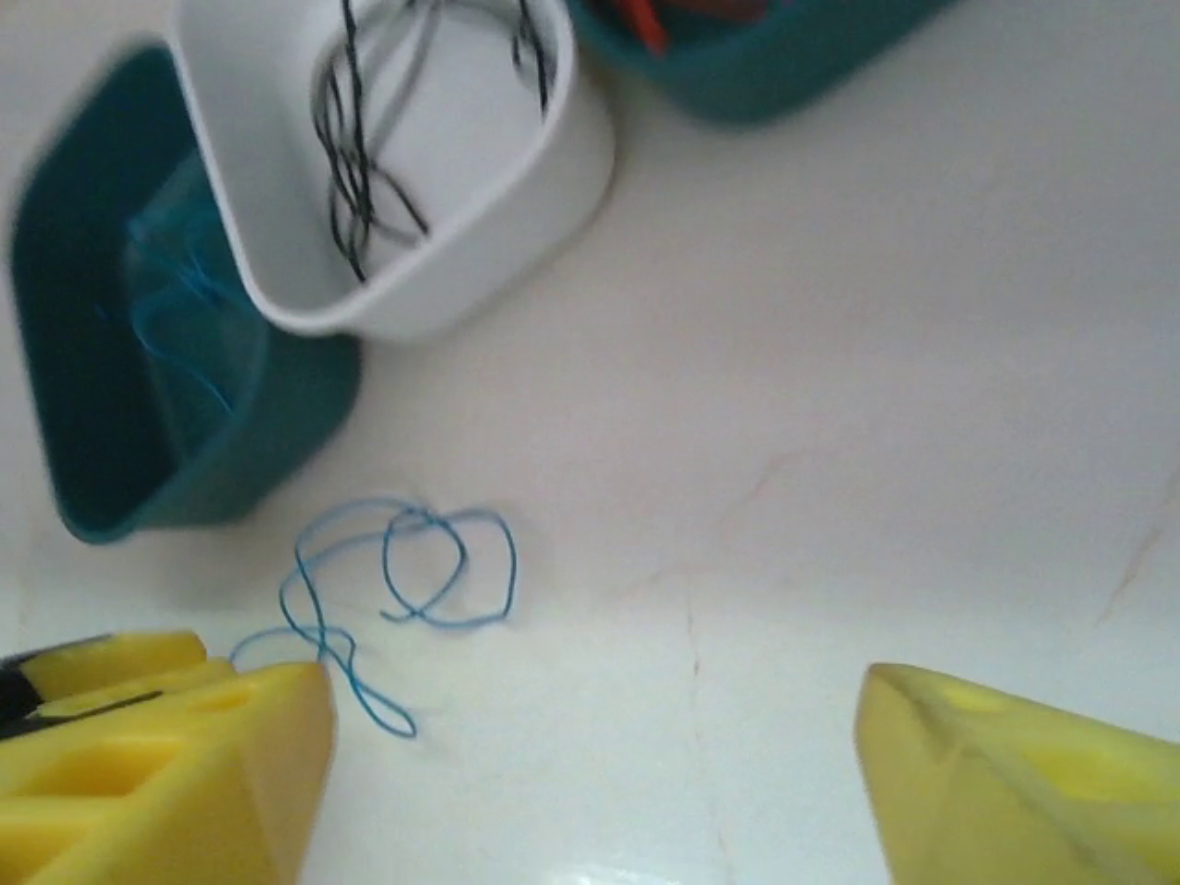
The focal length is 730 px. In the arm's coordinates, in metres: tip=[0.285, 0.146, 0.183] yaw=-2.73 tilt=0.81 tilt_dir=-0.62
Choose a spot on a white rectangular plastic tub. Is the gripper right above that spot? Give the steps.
White rectangular plastic tub: pixel (506, 179)
Going straight down, the gripper lands at: (832, 636)
Gap right in the picture ≈ -0.082 m
Gap up in the picture ≈ 0.147 m
Picture right, in the arm's axes = (cos(yaw), sin(yaw)) = (cos(-2.73), sin(-2.73)) = (-0.916, -0.400)
Picture up, in the arm's axes = (-sin(yaw), cos(yaw)) = (0.400, -0.916)
Move = gap right × picture right + gap up × picture up = -0.082 × (-0.916, -0.400) + 0.147 × (0.400, -0.916) = (0.134, -0.102) m
Target = tip + move = (0.285, 0.146) + (0.134, -0.102) = (0.419, 0.044) m
Distance to move = √(0.134² + (-0.102)²) = 0.168 m
Lined up (within 0.02 m)? 0.168 ≥ 0.02, so no
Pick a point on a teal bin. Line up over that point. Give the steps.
Teal bin: pixel (181, 406)
Going straight down, the gripper lands at: (832, 636)
Gap right in the picture ≈ -0.347 m
Gap up in the picture ≈ 0.114 m
Picture right, in the arm's axes = (cos(yaw), sin(yaw)) = (cos(-2.73), sin(-2.73)) = (-0.916, -0.400)
Picture up, in the arm's axes = (-sin(yaw), cos(yaw)) = (0.400, -0.916)
Move = gap right × picture right + gap up × picture up = -0.347 × (-0.916, -0.400) + 0.114 × (0.400, -0.916) = (0.363, 0.034) m
Target = tip + move = (0.285, 0.146) + (0.363, 0.034) = (0.648, 0.180) m
Distance to move = √(0.363² + 0.034²) = 0.365 m
Lined up to begin with (within 0.02 m)? 0.365 ≥ 0.02, so no
